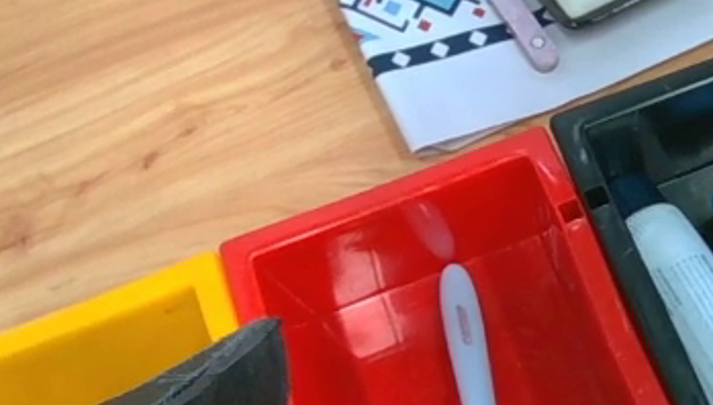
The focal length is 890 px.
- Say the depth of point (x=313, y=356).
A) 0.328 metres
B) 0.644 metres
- A
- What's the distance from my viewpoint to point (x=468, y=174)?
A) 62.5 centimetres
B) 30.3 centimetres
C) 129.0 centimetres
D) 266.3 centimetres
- B
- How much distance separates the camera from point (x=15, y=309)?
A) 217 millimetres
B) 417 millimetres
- B
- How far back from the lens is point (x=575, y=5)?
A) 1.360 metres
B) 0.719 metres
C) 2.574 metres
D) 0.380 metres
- D
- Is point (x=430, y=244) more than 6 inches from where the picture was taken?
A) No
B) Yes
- B
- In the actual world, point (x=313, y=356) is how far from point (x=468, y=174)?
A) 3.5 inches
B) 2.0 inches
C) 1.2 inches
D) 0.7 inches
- A
